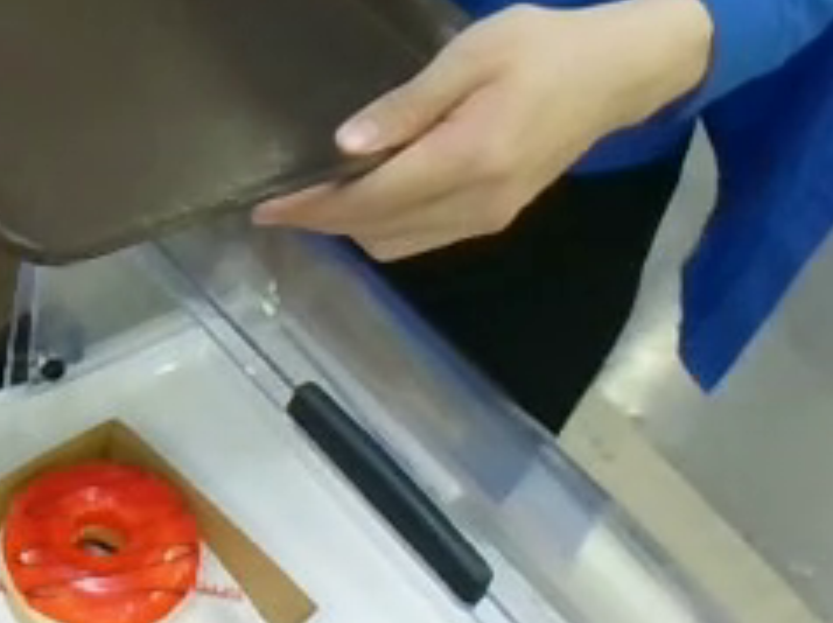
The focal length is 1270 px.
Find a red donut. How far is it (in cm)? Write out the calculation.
Location: (99, 537)
Endpoints: (5, 554), (197, 554)
Size in pixels = 197 - 5 = 192 px
Actual size ≈ 8.6 cm
Distance from the camera = focal length × actual size / size in pixels = 1270 × 8.6 / 192 = 56.9 cm
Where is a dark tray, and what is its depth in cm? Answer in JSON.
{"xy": [124, 29], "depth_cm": 54.1}
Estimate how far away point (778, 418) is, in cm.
216.7
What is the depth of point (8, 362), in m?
0.599
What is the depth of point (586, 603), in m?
0.401
